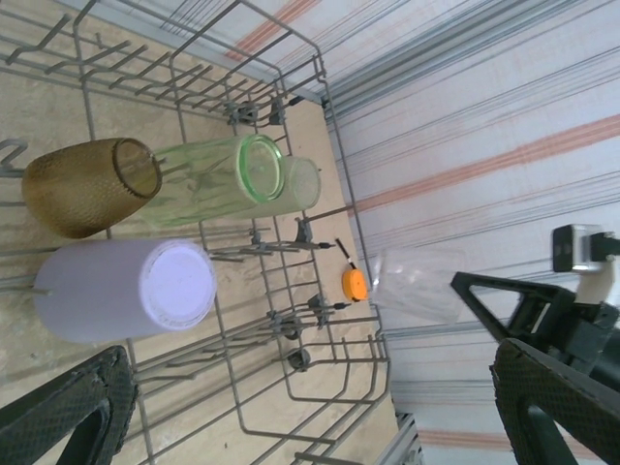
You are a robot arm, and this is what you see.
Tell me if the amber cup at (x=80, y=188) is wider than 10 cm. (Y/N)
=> N
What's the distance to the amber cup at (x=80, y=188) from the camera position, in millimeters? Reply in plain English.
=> Seen from the camera, the amber cup at (x=80, y=188) lies at a depth of 271 mm.
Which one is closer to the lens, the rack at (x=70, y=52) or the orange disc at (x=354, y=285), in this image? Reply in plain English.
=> Between the rack at (x=70, y=52) and the orange disc at (x=354, y=285), the one that comes first in depth is the rack.
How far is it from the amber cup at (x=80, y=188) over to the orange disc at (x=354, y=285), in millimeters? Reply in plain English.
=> The 3D distance between the amber cup at (x=80, y=188) and the orange disc at (x=354, y=285) comes to 531 mm.
